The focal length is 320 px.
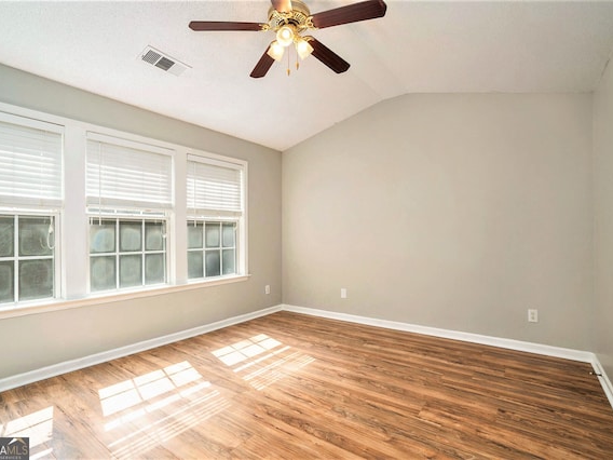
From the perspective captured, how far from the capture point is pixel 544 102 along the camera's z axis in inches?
128

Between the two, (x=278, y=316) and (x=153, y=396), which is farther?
(x=278, y=316)

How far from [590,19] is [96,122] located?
402 cm

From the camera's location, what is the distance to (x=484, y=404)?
2.32 meters

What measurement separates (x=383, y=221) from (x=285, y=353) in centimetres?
206

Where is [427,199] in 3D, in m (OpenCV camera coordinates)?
(1.47, -0.37, 3.91)

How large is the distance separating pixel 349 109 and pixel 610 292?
10.7 ft

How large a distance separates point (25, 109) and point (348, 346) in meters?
3.67

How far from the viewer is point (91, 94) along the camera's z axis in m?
3.02

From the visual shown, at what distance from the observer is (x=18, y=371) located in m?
2.57

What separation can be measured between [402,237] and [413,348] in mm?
1341

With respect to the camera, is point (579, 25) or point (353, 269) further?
point (353, 269)

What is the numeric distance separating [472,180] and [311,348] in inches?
102

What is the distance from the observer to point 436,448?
1844 millimetres

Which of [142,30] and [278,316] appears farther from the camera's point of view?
[278,316]

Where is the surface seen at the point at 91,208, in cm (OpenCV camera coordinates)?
(-204, -20, 306)

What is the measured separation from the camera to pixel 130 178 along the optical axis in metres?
3.34

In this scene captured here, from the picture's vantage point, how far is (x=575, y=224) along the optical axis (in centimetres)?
314

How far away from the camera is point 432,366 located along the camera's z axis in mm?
2971

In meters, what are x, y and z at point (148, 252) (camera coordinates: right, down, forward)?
(-1.73, 0.24, 3.53)

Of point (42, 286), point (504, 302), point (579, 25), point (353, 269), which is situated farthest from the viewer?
point (353, 269)

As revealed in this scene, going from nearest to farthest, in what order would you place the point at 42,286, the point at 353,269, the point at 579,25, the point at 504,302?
the point at 579,25 < the point at 42,286 < the point at 504,302 < the point at 353,269

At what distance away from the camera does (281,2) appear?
191 centimetres
